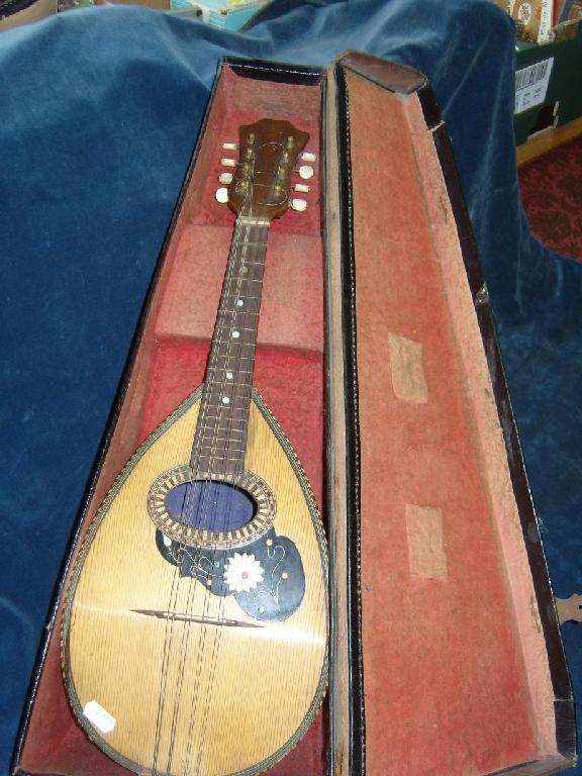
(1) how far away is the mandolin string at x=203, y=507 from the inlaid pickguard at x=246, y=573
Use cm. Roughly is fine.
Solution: 7 cm
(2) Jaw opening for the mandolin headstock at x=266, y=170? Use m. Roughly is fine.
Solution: 0.08 m
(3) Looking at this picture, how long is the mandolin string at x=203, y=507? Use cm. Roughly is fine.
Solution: 44 cm
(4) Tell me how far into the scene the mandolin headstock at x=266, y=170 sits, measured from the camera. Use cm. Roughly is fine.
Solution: 84 cm
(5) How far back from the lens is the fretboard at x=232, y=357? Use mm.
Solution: 774 mm
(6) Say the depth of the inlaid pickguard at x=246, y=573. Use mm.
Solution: 716 mm
